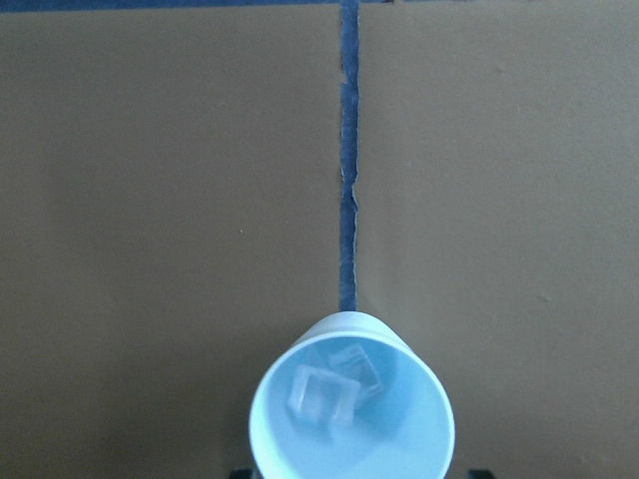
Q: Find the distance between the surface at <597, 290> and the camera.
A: Estimated at 24.8 cm.
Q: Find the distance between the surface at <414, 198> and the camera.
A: Estimated at 24.9 cm.
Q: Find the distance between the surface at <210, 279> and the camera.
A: Estimated at 25.7 cm.
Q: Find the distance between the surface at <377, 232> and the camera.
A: Estimated at 25.1 cm.
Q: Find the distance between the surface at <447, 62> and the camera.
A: Estimated at 24.4 cm.
